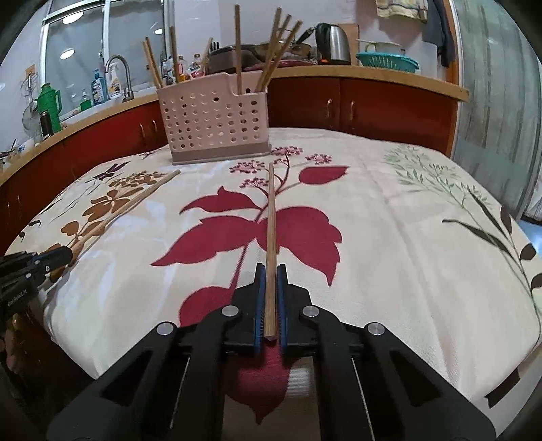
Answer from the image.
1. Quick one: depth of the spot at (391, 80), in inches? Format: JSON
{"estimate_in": 16.9}
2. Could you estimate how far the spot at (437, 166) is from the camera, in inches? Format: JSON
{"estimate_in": 11.4}
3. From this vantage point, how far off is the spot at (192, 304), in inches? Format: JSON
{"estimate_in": 4.8}
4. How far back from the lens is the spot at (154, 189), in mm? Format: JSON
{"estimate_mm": 269}
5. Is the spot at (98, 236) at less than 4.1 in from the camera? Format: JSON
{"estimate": false}
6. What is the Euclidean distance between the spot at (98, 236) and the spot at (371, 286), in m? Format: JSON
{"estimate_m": 0.283}
